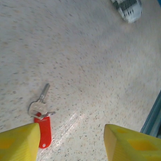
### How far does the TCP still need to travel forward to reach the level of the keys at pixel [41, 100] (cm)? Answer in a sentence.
Only counting the approach direction, the keys at pixel [41, 100] is forward of the fingertip plane by 9 centimetres.

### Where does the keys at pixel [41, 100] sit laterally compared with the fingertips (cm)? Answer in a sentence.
I need to move sideways to line up with the keys at pixel [41, 100], and the move is 4 centimetres left.

